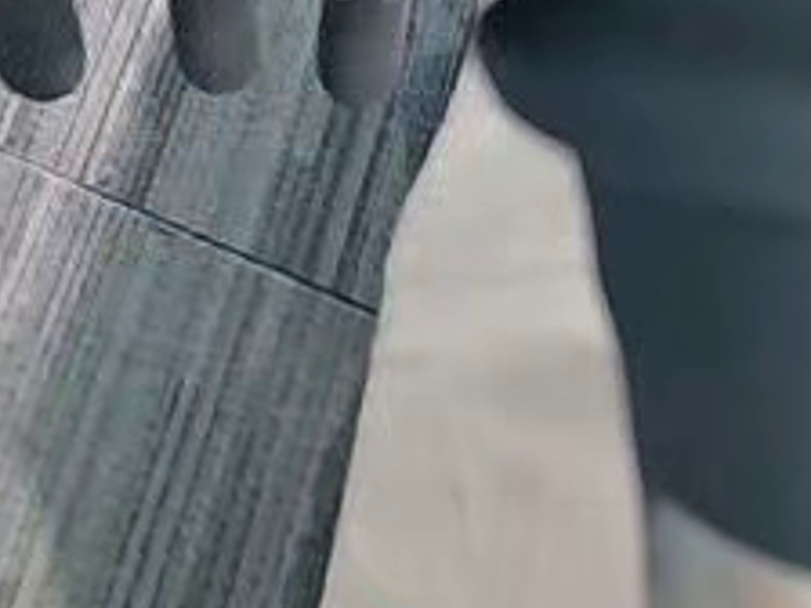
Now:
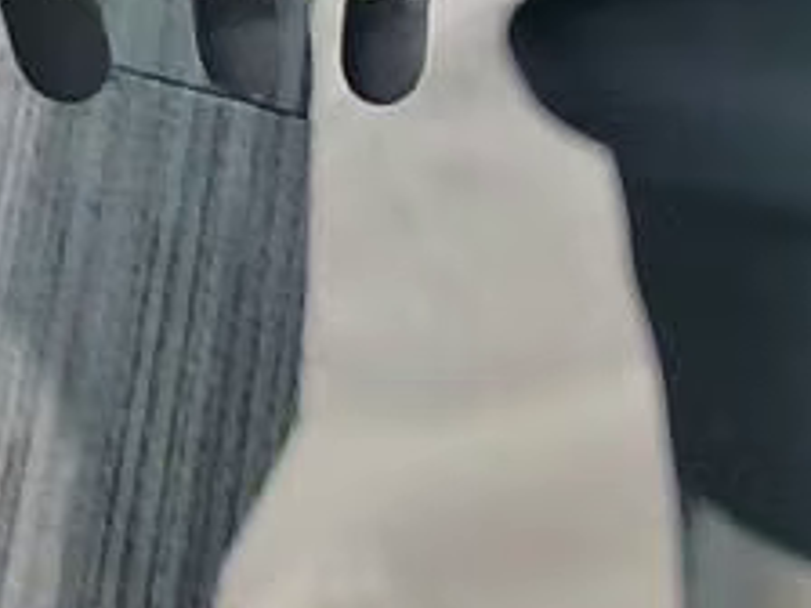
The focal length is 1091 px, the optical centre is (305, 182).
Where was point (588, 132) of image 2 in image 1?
on the gripper
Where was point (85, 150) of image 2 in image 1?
[127, 300]
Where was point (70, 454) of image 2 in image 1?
[55, 603]
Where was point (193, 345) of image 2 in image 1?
[193, 511]
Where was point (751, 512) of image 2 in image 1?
on the gripper
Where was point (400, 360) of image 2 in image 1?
out of view
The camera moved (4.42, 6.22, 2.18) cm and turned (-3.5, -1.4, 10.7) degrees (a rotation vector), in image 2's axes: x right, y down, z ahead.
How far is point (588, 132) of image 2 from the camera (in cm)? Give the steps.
In image 1: it moves with the camera, so can't triangulate
Estimated depth ≈ 6.5 cm
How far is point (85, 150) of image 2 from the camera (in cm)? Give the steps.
In image 1: (127, 300)
Lens distortion: small
Corrected for the turn = (127, 300) rotated by (3.5, 1.4, -10.7) degrees = (174, 261)
Parallax in y = 261 − 150 = 111 px
Pixels from centre = 261 − 182 = 79 px
Depth = (focal length × move down − pixels from centre × move ahead) / parallax = (1091 × 6.22 − 79 × 2.18) / 111 = (6786.02 − 172.22) / 111 = 6613.8 / 111 = 59.6 cm
